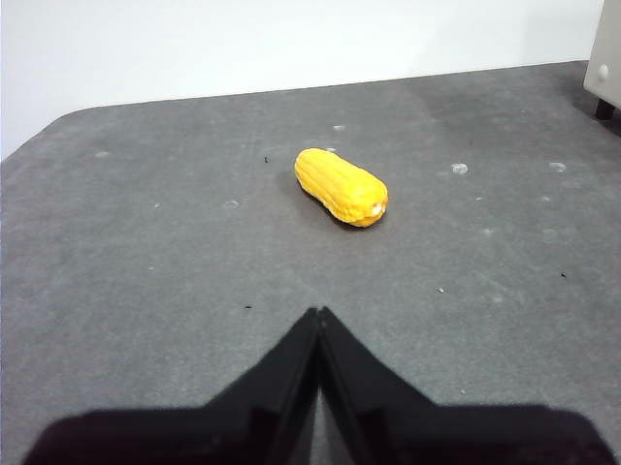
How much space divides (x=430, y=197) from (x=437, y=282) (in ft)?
0.389

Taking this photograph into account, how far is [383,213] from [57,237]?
29.2 cm

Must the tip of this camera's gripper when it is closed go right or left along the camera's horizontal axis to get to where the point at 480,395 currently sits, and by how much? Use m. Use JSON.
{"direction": "right", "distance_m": 0.085}

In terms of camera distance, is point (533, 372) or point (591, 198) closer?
point (533, 372)

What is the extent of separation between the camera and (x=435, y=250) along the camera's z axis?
13.33 inches

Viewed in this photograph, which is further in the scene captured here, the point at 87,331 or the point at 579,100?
the point at 579,100

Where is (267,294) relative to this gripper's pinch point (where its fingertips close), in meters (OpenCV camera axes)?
(-0.037, 0.014, 0.189)

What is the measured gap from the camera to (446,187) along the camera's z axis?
417 mm

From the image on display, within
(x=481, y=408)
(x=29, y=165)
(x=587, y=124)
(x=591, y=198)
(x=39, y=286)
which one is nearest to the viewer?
(x=481, y=408)

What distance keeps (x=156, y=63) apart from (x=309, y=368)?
28.01 inches

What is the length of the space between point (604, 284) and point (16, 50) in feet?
2.653

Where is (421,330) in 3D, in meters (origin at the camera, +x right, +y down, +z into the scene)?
(0.064, 0.061, 0.273)

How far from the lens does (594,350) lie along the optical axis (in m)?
0.251

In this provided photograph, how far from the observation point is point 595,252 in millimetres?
322

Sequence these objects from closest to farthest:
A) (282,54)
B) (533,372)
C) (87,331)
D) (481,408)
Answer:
(481,408) → (533,372) → (87,331) → (282,54)

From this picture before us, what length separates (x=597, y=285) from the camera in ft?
0.961

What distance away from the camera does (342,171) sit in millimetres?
378

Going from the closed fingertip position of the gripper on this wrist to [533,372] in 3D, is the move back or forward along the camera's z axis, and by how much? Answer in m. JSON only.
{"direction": "forward", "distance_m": 0.119}

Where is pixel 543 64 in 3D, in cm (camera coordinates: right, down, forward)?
(37.0, -27.7, 72.5)

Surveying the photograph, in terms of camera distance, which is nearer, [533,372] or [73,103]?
[533,372]

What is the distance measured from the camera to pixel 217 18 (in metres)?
0.667

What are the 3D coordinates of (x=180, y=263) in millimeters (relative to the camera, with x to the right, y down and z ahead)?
(-109, 25, 350)

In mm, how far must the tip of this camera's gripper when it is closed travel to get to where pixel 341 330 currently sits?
14

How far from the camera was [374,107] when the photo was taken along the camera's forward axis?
62.0 cm

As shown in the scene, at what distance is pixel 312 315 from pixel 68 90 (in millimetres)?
750

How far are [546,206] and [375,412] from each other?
37.0 cm

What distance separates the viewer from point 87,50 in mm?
677
